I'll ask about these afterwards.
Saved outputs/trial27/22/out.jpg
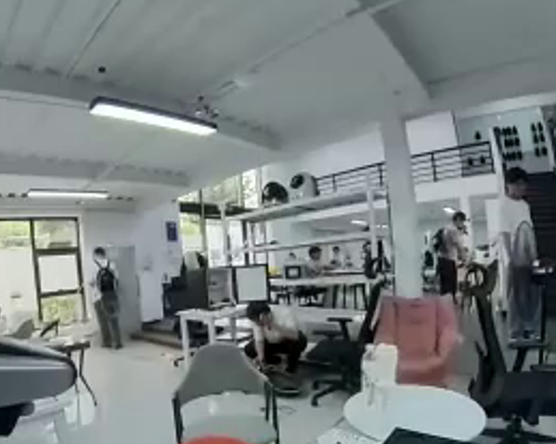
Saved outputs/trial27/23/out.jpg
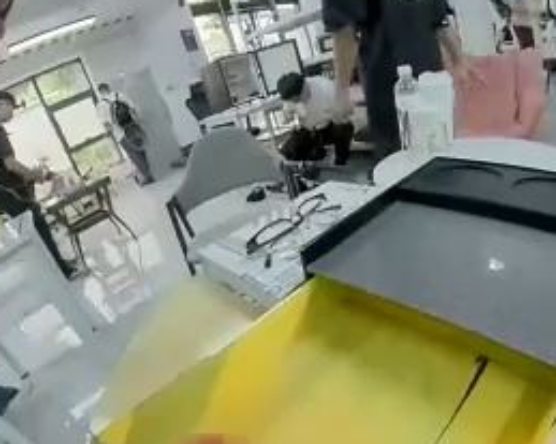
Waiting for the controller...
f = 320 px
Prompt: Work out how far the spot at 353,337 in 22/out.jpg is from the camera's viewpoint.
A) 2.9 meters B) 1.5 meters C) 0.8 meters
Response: A

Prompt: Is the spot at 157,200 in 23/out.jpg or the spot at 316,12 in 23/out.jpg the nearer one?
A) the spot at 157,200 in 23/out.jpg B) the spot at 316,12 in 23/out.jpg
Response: B

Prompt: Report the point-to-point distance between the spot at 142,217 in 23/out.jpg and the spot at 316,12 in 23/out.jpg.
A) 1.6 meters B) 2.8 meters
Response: B

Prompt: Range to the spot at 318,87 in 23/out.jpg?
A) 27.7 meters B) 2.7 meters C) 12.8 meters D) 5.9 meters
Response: B

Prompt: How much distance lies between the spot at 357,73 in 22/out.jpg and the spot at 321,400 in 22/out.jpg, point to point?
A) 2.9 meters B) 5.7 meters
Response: A

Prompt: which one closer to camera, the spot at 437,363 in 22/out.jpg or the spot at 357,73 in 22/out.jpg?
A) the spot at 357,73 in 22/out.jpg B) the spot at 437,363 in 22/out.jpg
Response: B

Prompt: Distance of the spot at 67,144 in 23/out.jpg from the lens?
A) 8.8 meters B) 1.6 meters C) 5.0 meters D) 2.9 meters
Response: C

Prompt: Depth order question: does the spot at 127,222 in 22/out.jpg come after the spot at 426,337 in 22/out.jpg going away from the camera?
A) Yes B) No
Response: A

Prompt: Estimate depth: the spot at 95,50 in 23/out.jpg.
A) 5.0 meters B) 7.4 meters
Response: A

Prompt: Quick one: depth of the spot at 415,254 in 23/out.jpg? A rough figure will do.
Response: 0.3 meters

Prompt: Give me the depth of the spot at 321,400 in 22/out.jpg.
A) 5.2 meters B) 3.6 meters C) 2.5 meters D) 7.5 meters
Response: C

